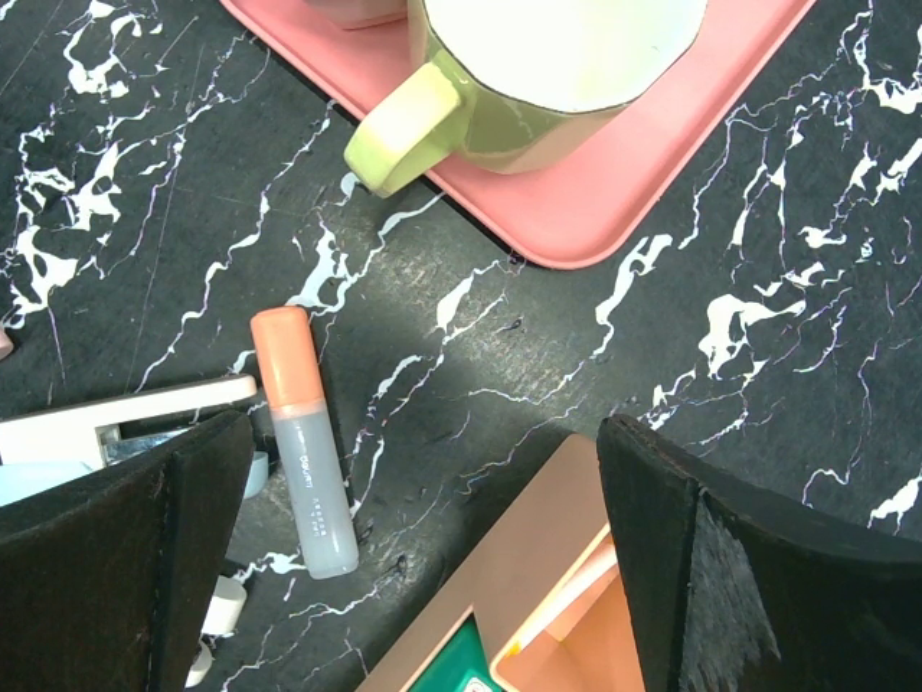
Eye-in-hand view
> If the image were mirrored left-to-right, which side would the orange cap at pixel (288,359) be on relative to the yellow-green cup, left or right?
right
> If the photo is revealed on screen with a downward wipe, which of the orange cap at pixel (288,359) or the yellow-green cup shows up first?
the yellow-green cup
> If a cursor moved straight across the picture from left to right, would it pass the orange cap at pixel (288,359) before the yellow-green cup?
yes
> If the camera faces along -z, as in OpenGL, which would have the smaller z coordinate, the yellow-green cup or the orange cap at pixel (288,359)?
the orange cap
